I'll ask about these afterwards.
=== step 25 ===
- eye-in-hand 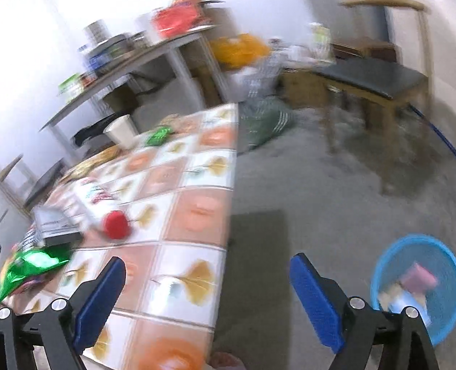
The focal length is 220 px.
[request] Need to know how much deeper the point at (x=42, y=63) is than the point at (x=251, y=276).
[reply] Approximately 796 mm.
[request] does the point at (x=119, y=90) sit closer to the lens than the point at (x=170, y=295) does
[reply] Nope.
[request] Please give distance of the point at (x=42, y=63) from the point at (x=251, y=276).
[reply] Approximately 2761 mm.
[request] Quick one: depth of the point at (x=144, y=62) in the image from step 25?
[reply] Approximately 893 mm.
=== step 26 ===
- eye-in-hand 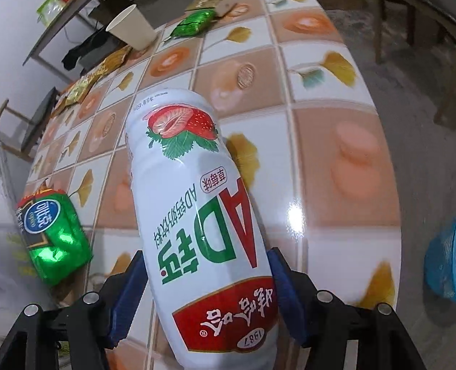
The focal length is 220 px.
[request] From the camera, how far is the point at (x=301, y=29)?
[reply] Approximately 205 mm.
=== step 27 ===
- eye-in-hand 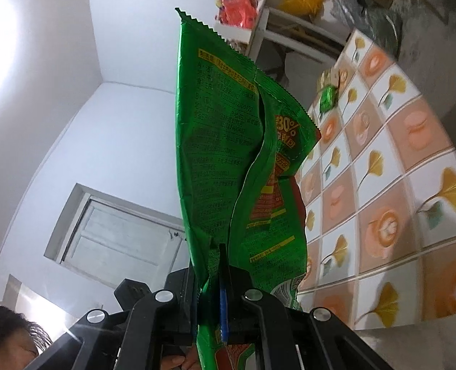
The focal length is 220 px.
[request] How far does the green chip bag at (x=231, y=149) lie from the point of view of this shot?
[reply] Approximately 105 mm.
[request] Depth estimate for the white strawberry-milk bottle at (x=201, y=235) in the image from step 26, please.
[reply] Approximately 83 mm.
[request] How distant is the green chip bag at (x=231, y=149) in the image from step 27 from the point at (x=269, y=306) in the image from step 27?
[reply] Approximately 71 mm.
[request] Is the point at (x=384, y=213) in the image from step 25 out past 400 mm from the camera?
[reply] Yep.
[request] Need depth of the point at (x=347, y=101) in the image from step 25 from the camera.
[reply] Approximately 1278 mm.
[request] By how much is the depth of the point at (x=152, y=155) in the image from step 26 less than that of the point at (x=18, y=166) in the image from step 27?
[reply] 1561 mm.
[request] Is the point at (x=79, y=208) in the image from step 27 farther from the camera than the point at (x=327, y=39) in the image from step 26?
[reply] Yep.
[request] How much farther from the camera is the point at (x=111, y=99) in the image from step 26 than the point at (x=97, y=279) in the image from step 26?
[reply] Approximately 140 mm.
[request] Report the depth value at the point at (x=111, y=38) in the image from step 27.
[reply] Approximately 2194 mm.
